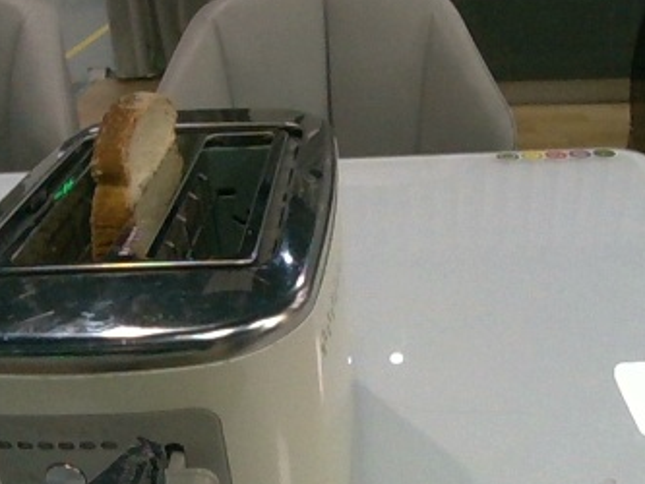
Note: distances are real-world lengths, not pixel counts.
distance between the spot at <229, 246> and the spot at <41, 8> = 79.4 cm
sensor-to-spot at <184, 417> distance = 26.6 cm
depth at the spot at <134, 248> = 33.2 cm
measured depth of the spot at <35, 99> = 104.1 cm
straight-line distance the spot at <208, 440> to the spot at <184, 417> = 1.3 cm
